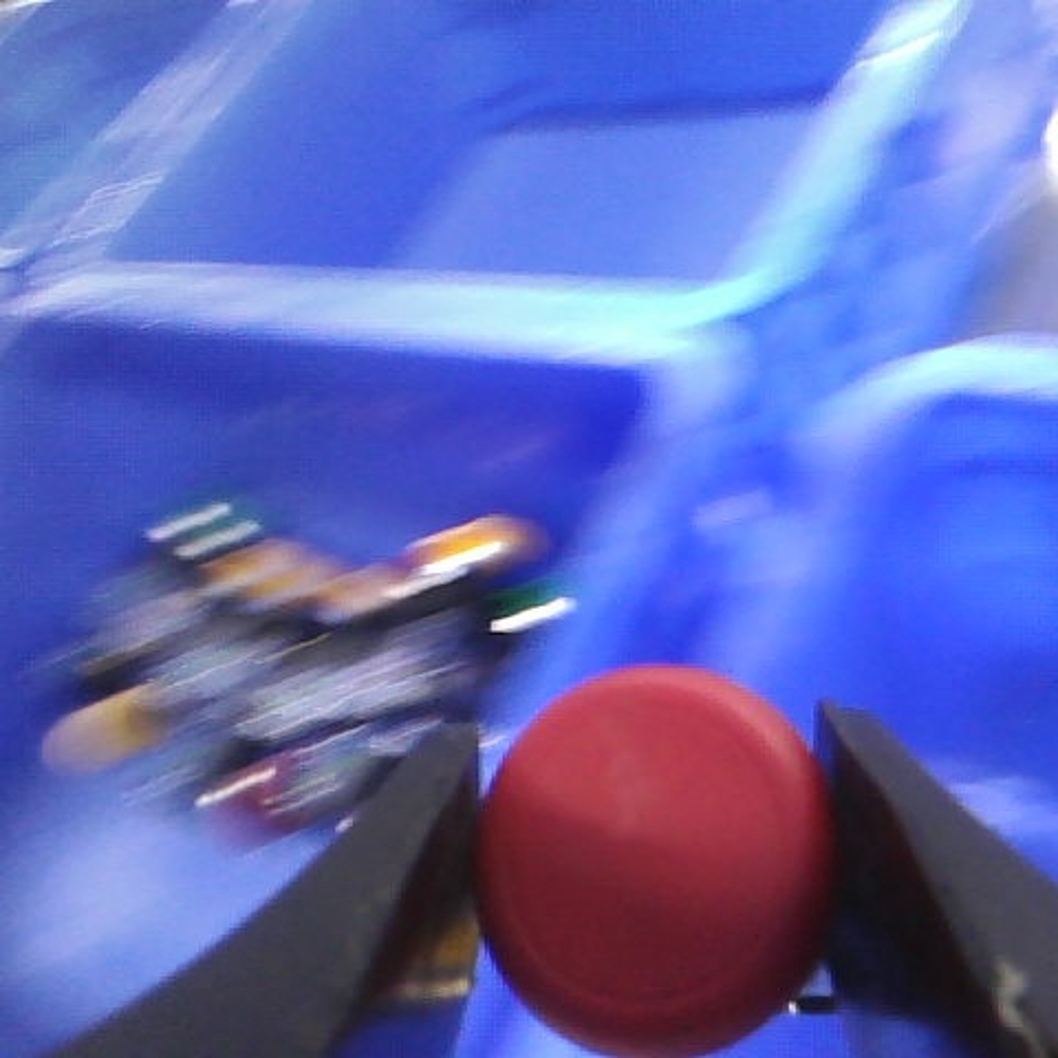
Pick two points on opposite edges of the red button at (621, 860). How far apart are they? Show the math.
Actual size ~ 3.3 cm
Endpoints: (479, 860), (832, 860)
Apparent size = 832 - 479 = 353 px
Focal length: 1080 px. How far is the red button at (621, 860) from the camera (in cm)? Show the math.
Depth = focal length * actual size / apparent size = 1080 * 3.3 / 353 = 10.1 cm
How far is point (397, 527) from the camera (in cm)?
49.1
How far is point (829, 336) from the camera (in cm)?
34.5
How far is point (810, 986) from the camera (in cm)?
10.0
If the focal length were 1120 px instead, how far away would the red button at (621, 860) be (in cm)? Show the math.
Depth = focal length * actual size / apparent size = 1120 * 3.3 / 353 = 10.5 cm
